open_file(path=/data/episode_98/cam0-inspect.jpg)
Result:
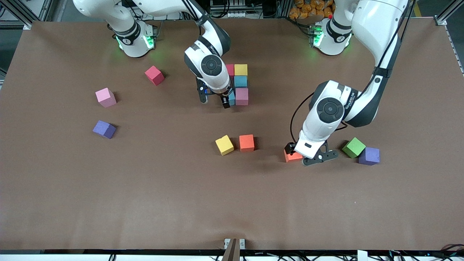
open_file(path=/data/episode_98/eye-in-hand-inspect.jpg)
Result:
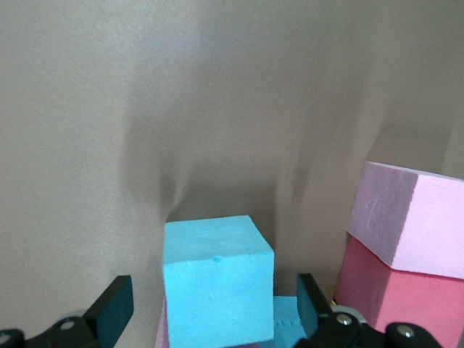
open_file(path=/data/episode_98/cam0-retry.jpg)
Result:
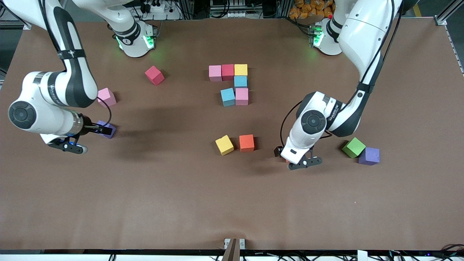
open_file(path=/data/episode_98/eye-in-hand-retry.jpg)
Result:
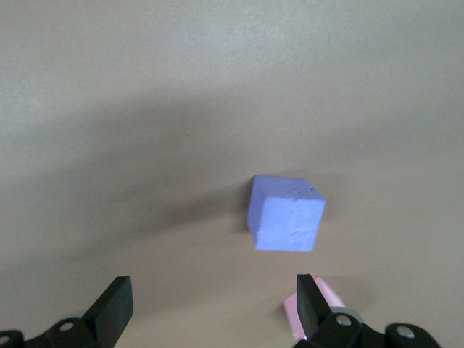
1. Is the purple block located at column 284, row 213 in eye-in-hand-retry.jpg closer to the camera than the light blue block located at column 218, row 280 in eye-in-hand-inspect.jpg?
No.
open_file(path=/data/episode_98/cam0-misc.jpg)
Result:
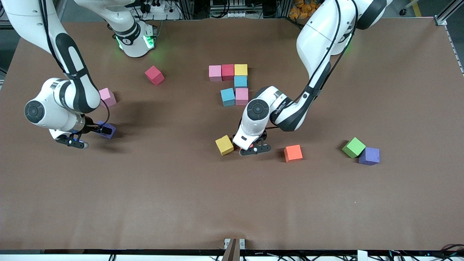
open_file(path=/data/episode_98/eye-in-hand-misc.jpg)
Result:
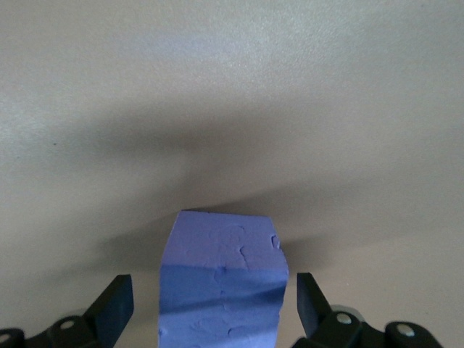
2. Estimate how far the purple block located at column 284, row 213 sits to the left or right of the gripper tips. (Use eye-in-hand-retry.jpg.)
Right: 0.06 meters.
